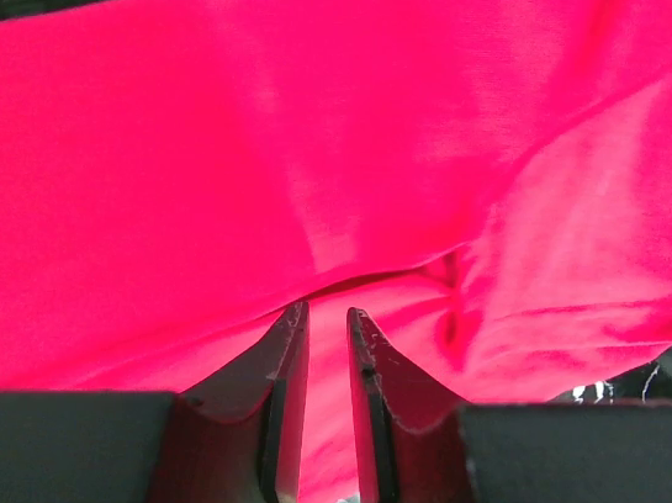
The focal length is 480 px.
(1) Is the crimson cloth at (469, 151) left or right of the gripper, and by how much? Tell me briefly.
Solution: 4.8 cm right, roughly.
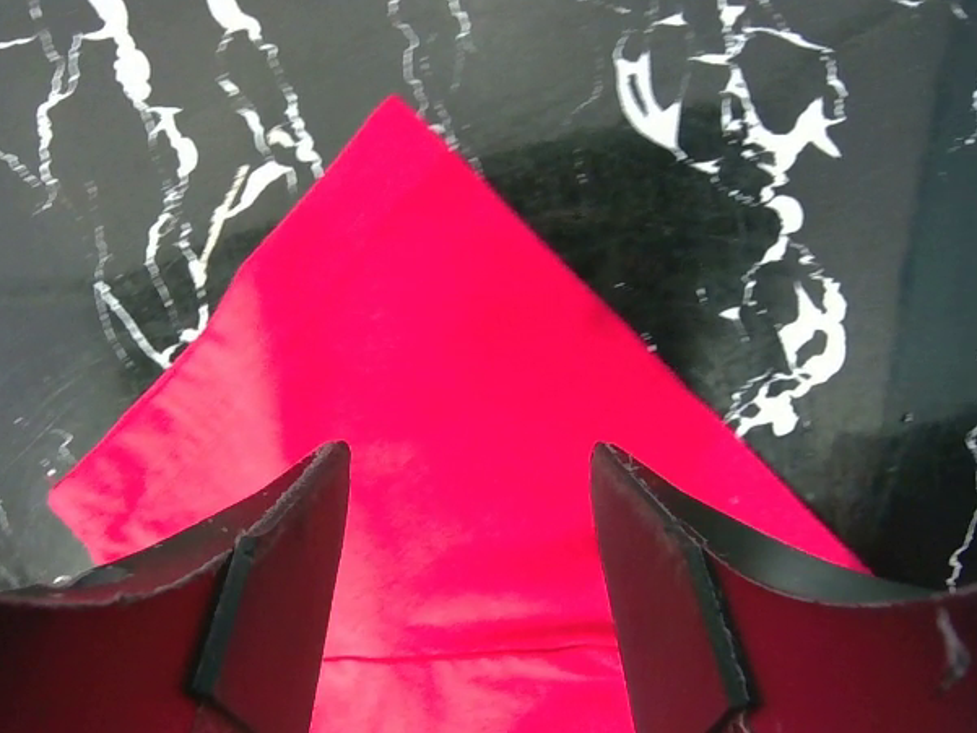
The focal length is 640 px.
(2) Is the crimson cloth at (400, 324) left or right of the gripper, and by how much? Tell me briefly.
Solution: 1.9 cm left, roughly.
